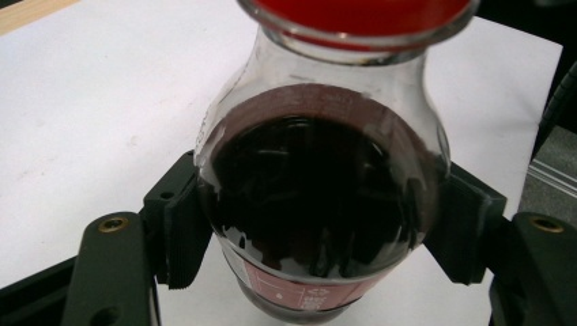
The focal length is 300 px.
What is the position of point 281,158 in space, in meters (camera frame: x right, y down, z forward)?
(-0.001, -0.001, 0.065)

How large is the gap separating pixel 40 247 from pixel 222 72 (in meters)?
0.20

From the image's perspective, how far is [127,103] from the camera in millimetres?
255

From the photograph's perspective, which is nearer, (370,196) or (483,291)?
(370,196)

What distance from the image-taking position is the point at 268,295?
3.63 inches

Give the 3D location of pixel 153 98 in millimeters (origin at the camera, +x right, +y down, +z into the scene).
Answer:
(-119, -57, 260)

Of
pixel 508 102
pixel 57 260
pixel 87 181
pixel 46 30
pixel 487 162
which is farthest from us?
pixel 46 30

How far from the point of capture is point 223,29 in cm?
32.4

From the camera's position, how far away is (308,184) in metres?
0.07

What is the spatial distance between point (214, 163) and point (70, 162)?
0.673 feet

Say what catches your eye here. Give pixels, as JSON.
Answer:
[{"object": "small glass cola bottle", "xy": [320, 204]}]

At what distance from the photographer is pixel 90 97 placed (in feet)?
0.84

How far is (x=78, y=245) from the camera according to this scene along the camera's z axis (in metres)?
0.19

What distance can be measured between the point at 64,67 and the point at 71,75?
1.5cm

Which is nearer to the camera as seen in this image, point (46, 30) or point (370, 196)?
point (370, 196)

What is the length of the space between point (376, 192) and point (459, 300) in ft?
0.53

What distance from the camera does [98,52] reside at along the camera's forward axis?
292 mm

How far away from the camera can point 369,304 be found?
17.6 cm
